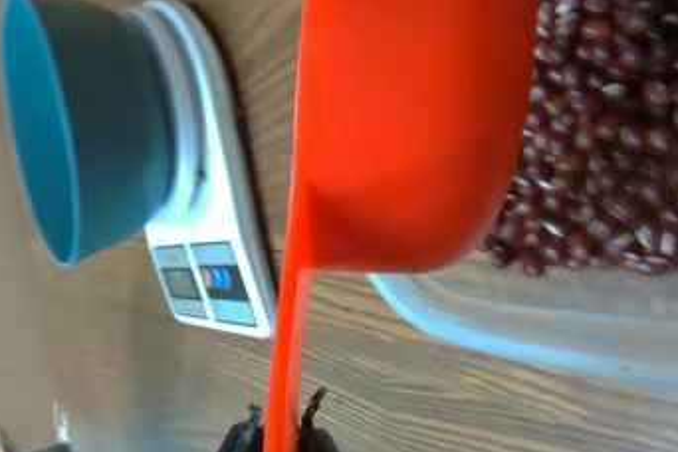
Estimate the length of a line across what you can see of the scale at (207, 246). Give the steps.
Actual size ≈ 21.3 cm
Opposite edges: (152, 1), (225, 330)
Size in pixels = √((225 − 152)² + (330 − 1)²) = 337 px
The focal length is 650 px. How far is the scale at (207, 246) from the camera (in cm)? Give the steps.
Depth = focal length × actual size ÷ size in pixels = 650 × 21.3 ÷ 337 = 41.1 cm
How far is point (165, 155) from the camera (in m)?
0.367
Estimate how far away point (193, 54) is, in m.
0.370
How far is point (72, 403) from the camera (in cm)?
104.3
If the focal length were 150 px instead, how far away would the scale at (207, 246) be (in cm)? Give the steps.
Depth = focal length × actual size ÷ size in pixels = 150 × 21.3 ÷ 337 = 9.5 cm
